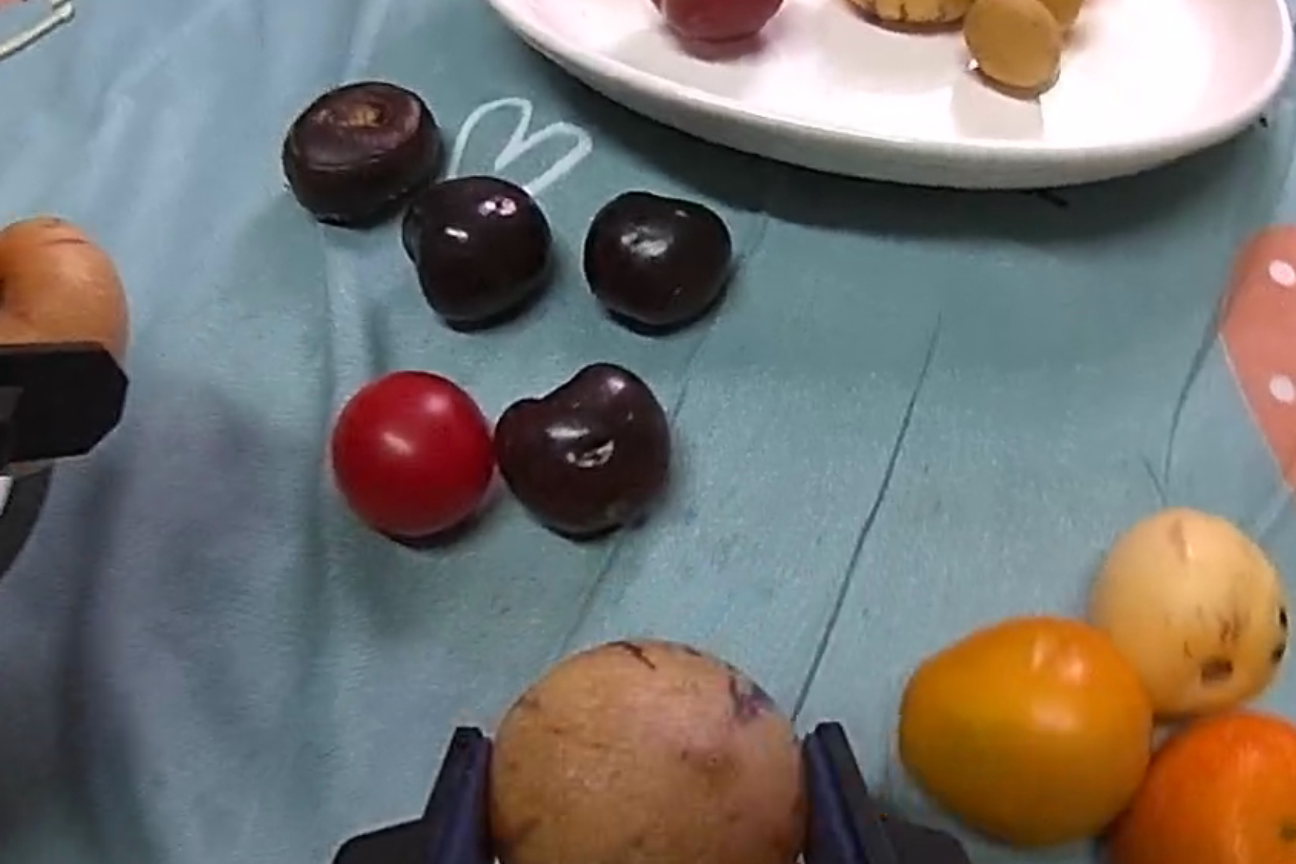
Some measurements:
- To remove the part of the white plate at x=1184, y=33 from the shot by discarding one half, right or left, which half goes?
- right
- A card covers exactly one half of the image, left or right. Which half must it be if the part of the white plate at x=1184, y=33 is hidden?
- right
- If the camera swivels sideways, in which direction, left or right, is the red tomato at x=415, y=457 lost before it is ever centred?
- right
- In OpenGL-style texture coordinates with v = 0 at the bottom of the image, which has the smaller v, the dark round fruit at x=654, y=255 or the red tomato at x=415, y=457?
- the red tomato
- If a spotlight sweeping sideways lit the red tomato at x=415, y=457 first and then the dark round fruit at x=654, y=255, which way was it moving, left or right?
- right
